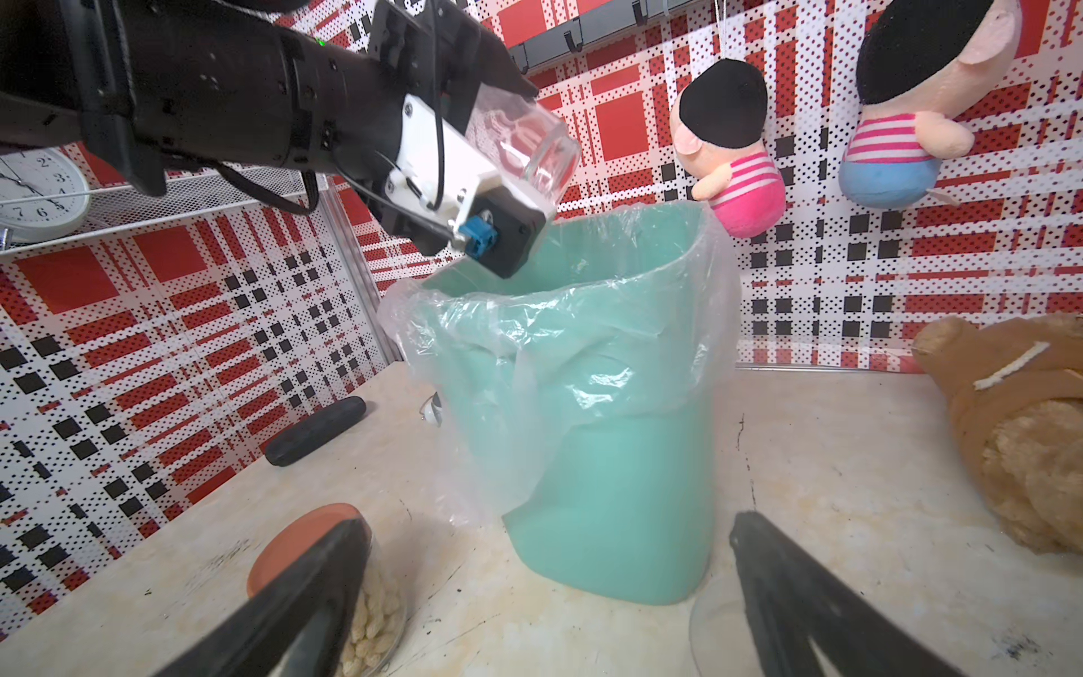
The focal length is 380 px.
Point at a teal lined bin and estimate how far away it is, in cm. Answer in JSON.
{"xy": [615, 499], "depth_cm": 25.1}
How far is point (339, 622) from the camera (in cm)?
8.6
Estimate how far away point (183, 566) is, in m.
0.475
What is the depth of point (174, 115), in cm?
13.9
